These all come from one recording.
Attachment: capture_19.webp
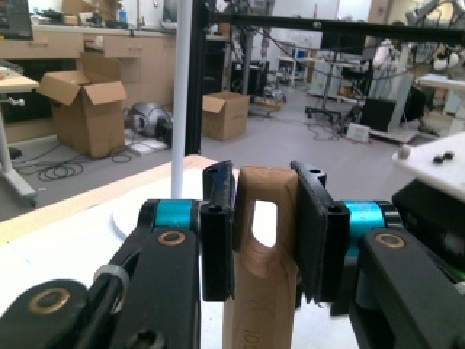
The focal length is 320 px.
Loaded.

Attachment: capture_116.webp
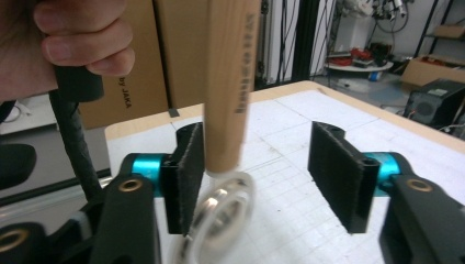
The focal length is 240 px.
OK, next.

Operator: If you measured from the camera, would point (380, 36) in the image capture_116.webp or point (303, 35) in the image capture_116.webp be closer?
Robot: The nearer one is point (303, 35) in the image capture_116.webp.
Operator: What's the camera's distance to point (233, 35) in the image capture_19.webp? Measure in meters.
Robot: About 3.58 m.
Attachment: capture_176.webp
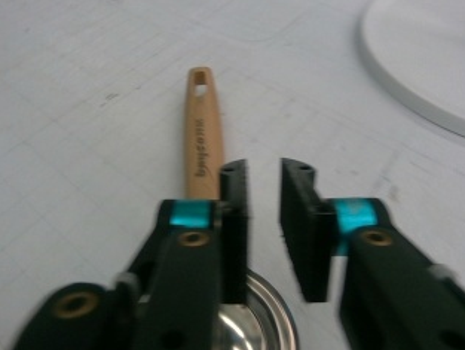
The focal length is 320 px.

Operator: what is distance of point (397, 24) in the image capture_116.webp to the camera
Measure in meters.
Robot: I'd estimate 2.91 m.
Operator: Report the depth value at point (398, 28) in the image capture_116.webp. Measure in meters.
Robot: Depth: 2.90 m.
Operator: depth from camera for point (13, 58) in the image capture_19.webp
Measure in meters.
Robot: 2.21 m or so.
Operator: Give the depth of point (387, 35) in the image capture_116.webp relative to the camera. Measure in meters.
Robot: I'd say 3.01 m.
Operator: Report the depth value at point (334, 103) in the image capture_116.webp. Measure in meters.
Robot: I'd say 0.56 m.
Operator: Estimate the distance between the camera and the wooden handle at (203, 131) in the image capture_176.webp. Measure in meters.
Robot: Its depth is about 0.19 m.
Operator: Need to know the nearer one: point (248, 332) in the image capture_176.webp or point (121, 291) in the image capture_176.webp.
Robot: That would be point (121, 291) in the image capture_176.webp.
